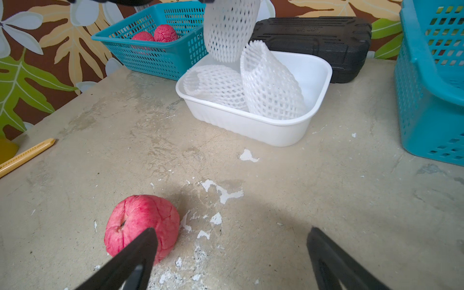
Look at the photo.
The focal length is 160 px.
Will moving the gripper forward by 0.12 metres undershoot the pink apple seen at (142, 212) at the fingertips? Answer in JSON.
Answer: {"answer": false}
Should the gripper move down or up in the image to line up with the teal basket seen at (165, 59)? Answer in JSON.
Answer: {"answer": "up"}
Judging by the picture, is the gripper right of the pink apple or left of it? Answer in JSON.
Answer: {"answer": "right"}
